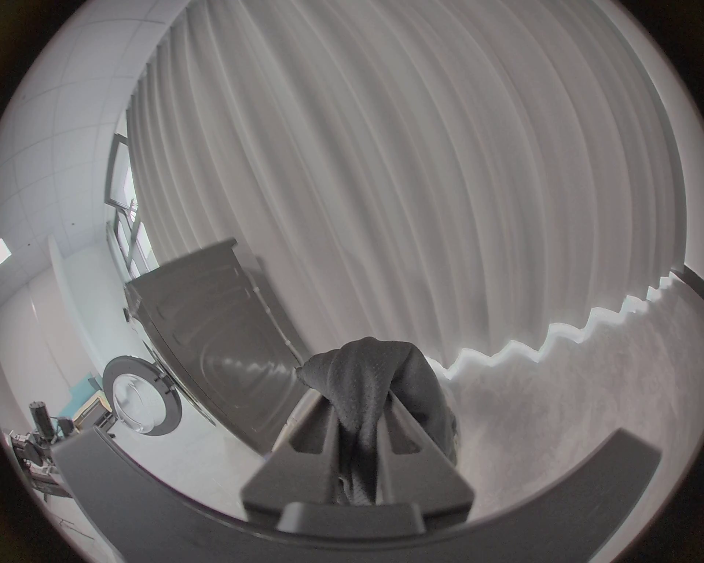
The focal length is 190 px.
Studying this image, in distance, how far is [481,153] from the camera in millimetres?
391

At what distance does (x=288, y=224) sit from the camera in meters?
0.658

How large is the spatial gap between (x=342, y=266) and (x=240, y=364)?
0.518 m

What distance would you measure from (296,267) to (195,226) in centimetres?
64.3

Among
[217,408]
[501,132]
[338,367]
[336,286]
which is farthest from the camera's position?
[336,286]

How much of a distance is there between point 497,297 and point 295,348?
84.7 cm

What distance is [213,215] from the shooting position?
75.9cm

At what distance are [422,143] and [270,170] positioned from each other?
1.692ft

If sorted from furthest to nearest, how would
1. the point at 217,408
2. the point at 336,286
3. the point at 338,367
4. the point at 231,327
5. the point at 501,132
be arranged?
the point at 336,286 → the point at 231,327 → the point at 217,408 → the point at 501,132 → the point at 338,367

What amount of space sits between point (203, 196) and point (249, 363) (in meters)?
0.790

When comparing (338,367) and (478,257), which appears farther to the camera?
(478,257)

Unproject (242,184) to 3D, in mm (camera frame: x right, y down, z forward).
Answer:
(-467, -413, 691)

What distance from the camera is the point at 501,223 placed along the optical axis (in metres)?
0.456

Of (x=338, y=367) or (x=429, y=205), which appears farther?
(x=429, y=205)

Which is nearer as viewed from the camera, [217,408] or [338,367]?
[338,367]

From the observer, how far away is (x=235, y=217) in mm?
734

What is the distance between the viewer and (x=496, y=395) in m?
0.524

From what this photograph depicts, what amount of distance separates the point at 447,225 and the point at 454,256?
101mm

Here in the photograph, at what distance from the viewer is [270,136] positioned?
22.63 inches

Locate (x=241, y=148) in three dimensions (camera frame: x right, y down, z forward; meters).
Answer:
(-0.481, -0.576, 0.656)

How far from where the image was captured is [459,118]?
363 mm

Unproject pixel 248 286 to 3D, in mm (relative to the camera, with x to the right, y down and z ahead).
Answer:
(-377, 22, 640)

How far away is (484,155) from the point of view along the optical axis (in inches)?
15.49
